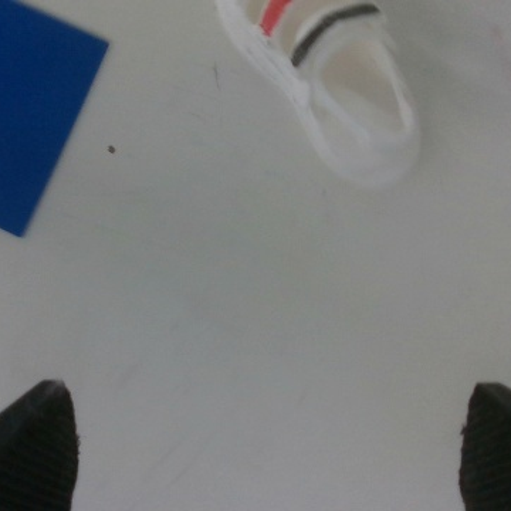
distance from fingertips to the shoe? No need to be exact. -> 224 mm
